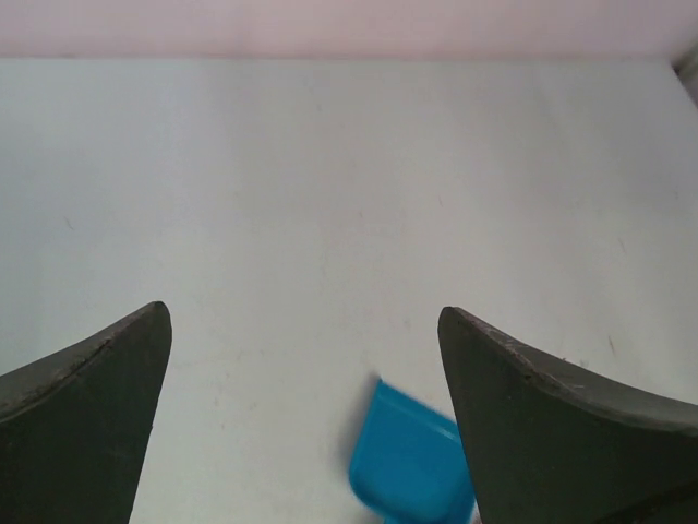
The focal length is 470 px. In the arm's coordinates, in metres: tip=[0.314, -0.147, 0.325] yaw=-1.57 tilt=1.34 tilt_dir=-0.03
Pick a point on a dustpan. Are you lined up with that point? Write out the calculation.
Dustpan: at (409, 459)
Spot straight below the gripper: (252, 433)
Gap right in the picture ≈ 0.148 m
Gap up in the picture ≈ -0.021 m
Picture right, in the arm's axes = (cos(yaw), sin(yaw)) = (cos(-1.57), sin(-1.57)) = (0.001, -1.000)
Picture up, in the arm's axes = (-sin(yaw), cos(yaw)) = (1.000, 0.001)
Move = gap right · picture right + gap up · picture up = 0.148 · (0.001, -1.000) + (-0.021) · (1.000, 0.001) = (-0.021, -0.148) m
Goal = tip + move = (0.314, -0.147) + (-0.021, -0.148) = (0.293, -0.295) m
Length of the move = √((-0.021)² + (-0.148)²) = 0.149 m
Lined up (within 0.02 m)? 0.149 ≥ 0.02, so no
